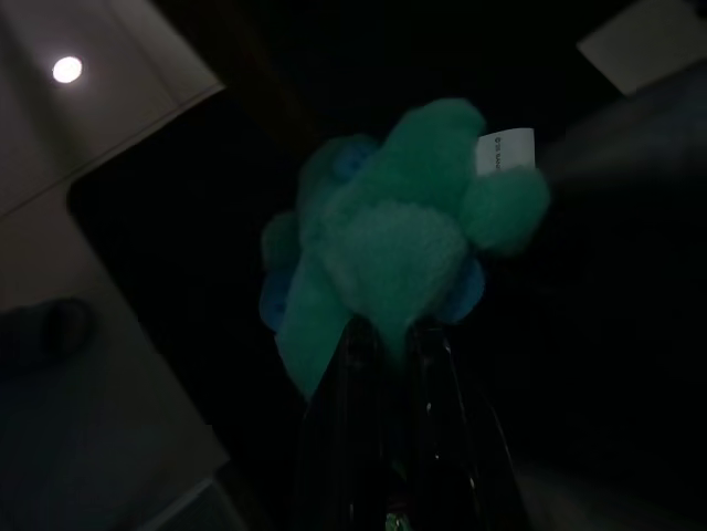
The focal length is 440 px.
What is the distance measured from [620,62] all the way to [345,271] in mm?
1076

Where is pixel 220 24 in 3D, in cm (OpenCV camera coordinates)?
(-9.6, -17.1, 31.4)

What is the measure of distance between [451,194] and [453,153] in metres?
0.01

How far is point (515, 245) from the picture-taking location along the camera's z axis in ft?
0.40

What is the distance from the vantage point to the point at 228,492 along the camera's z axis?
24.47 inches

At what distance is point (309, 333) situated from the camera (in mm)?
120

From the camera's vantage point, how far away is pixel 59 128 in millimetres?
869

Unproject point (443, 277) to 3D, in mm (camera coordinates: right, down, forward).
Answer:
(21, 3, 104)

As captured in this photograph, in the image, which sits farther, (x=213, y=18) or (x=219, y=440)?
(x=219, y=440)

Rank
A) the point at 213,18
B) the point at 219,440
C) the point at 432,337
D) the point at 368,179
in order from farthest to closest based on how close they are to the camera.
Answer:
the point at 219,440 → the point at 213,18 → the point at 368,179 → the point at 432,337

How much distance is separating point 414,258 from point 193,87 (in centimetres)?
92.4

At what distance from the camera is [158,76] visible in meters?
0.89

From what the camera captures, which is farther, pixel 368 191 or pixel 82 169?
pixel 82 169

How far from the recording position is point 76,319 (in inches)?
30.10

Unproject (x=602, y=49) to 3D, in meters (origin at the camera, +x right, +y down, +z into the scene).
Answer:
(0.521, -0.455, 0.932)

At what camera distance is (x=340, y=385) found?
78mm

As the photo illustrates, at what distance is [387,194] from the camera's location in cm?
12.0

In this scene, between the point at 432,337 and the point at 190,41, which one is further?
the point at 190,41

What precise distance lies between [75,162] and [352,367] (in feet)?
3.19

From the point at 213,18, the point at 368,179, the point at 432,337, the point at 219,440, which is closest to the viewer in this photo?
the point at 432,337

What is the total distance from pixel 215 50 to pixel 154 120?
2.035 ft

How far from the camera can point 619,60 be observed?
927mm

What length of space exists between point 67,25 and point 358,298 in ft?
3.68
